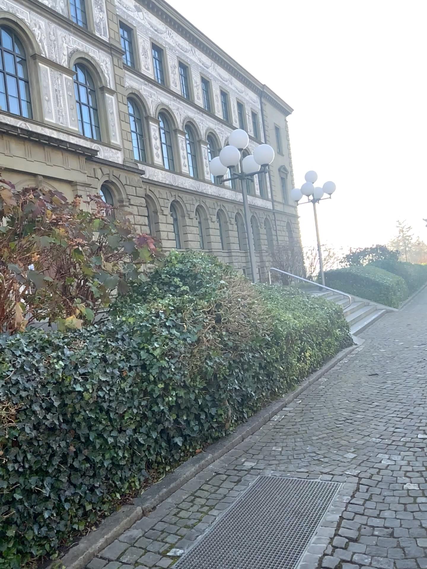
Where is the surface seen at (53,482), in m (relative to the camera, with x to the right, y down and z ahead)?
(-0.96, 1.23, 2.84)

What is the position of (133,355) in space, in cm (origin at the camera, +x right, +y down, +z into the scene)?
(-63, 62, 377)

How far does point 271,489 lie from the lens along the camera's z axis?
3.42 meters

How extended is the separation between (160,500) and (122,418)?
0.64m

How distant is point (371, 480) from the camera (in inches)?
134

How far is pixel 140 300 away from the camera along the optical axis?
15.0ft

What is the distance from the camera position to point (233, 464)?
3.94m

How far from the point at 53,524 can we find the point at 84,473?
37cm

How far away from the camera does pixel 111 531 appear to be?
2980 millimetres

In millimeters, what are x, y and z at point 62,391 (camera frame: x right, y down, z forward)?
(-975, 733, 3062)

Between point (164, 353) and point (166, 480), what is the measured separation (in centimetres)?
104

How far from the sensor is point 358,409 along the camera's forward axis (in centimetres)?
493

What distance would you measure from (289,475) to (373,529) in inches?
36.4

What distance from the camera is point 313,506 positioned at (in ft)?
10.1

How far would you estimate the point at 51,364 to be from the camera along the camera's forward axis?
10.1 ft

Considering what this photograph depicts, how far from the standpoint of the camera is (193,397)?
442 centimetres
